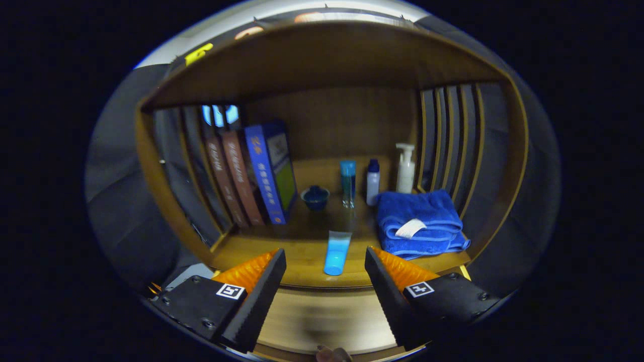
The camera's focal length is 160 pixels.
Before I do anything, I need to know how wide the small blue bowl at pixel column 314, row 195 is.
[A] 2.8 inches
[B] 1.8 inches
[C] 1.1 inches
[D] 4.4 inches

[A] 2.8 inches

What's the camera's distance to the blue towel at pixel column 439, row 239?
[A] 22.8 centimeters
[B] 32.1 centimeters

[A] 22.8 centimeters

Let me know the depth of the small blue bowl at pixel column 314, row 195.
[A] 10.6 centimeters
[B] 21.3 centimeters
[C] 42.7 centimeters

[C] 42.7 centimeters

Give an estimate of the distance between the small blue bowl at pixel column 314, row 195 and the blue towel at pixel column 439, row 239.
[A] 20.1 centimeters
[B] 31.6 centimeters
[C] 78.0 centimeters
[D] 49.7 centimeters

[B] 31.6 centimeters

